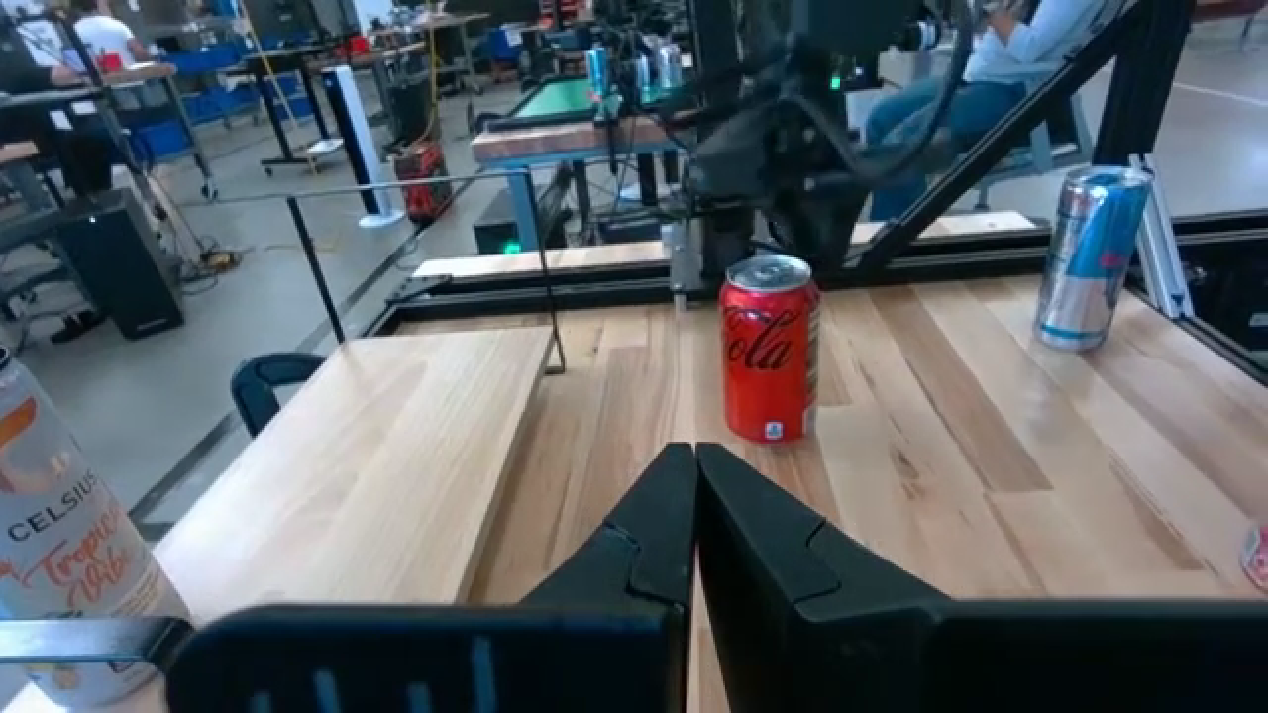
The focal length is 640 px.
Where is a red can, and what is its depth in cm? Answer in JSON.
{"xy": [767, 298], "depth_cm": 39.6}
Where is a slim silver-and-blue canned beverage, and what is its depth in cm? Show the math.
Position in the image: (1106, 189)
Edge pixels: (1067, 348), (1112, 168)
Apparent size = √((1112 − 1067)² + (348 − 168)²) = 186 px
True size ≈ 13.8 cm
Distance from the camera = focal length × true size ÷ apparent size = 640 × 13.8 ÷ 186 = 47.5 cm
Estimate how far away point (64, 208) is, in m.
3.112
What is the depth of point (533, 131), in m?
1.641
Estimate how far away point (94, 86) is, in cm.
351.1
